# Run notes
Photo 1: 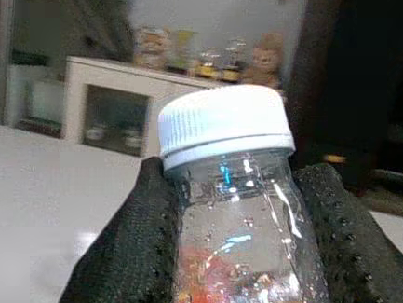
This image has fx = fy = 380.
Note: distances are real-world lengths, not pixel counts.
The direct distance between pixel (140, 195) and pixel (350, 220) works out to 44mm.
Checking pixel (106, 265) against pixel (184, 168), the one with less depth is pixel (106, 265).
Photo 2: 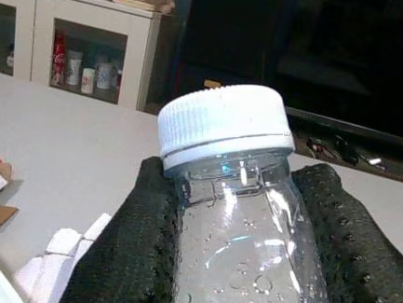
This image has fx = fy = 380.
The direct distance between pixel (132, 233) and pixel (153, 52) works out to 1061mm.
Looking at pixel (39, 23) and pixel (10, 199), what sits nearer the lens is pixel (10, 199).
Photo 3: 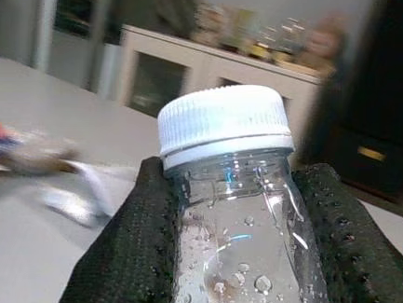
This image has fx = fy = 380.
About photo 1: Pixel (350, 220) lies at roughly 75mm from the camera.
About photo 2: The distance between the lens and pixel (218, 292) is 78mm.
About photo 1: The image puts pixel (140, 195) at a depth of 84mm.
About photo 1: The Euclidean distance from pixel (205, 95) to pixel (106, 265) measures 42mm.
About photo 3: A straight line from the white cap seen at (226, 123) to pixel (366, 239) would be 35mm long.
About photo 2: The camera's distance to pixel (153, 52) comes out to 1079mm.
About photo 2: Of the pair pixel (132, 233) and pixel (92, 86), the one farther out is pixel (92, 86).
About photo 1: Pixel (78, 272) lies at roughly 66mm from the camera.
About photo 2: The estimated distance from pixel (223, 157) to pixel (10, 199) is 363mm.
